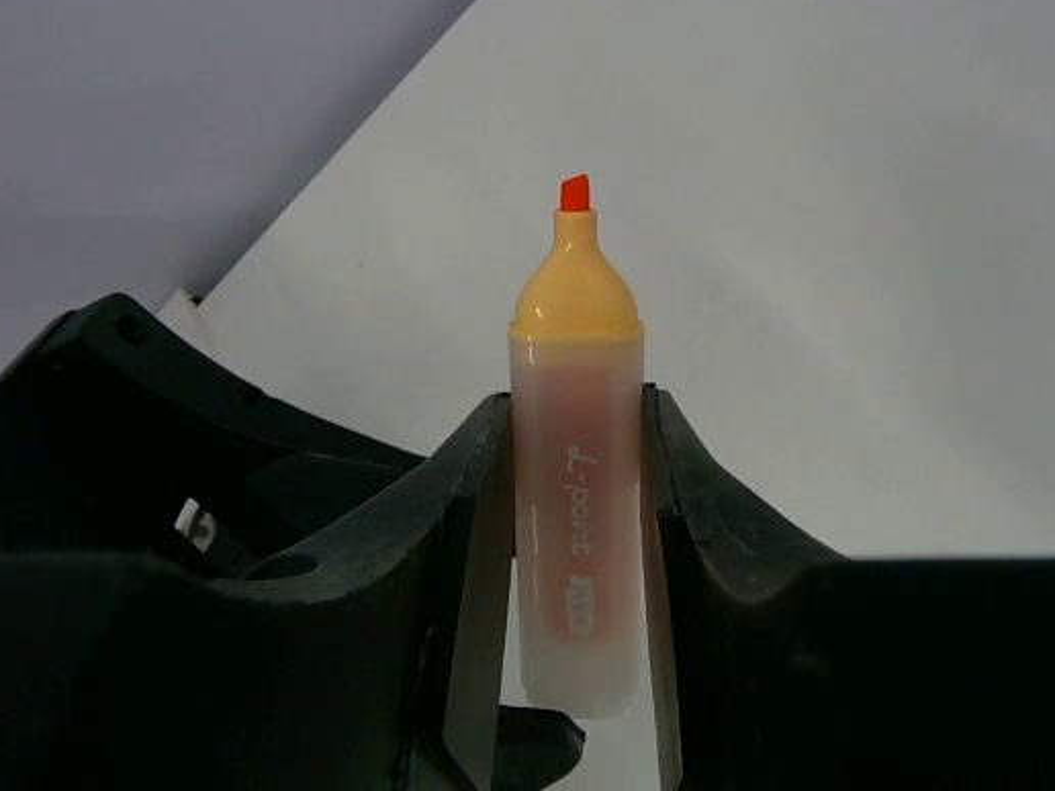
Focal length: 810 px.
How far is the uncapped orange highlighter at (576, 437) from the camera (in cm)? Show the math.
Real size ≈ 10.2 cm
Edge pixels: (576, 178), (576, 718)
Apparent size = 718 - 178 = 540 px
Depth = focal length × real size / apparent size = 810 × 10.2 / 540 = 15.3 cm
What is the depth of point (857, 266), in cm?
36.5
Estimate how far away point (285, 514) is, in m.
0.19
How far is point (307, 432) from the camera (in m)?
0.19
